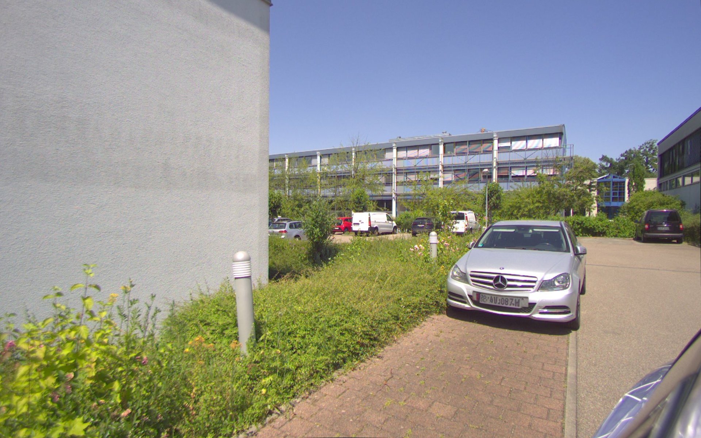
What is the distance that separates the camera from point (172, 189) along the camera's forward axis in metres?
6.80

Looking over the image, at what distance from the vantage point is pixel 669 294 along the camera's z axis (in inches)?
275

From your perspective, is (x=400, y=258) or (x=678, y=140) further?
(x=678, y=140)

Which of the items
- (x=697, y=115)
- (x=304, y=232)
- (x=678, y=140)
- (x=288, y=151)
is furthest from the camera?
(x=288, y=151)

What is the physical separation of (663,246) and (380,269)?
1793 cm

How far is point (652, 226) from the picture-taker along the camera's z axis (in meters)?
19.9

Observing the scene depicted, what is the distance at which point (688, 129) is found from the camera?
3208 cm

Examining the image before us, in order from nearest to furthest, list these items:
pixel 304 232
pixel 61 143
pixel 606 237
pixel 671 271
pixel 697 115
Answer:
pixel 61 143 < pixel 671 271 < pixel 304 232 < pixel 606 237 < pixel 697 115

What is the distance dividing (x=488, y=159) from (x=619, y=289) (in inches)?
1329

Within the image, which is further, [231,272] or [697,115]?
[697,115]

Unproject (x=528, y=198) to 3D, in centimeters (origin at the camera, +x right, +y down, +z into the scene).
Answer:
(1395, -121, 2761)

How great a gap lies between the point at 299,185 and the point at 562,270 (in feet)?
158

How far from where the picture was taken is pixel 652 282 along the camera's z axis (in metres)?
8.24

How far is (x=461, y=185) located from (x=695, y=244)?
1842 centimetres

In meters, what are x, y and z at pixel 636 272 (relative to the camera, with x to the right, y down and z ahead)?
(7.70, 1.48, 9.62)

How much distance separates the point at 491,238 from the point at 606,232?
23170 mm

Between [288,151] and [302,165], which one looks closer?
[302,165]

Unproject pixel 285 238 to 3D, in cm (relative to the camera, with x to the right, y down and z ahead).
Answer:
(-303, 117, 1820)

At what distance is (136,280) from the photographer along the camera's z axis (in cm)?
629

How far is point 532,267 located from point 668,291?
4861mm

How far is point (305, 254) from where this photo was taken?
631 inches

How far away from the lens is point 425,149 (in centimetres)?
4364

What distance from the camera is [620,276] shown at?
9.06 metres
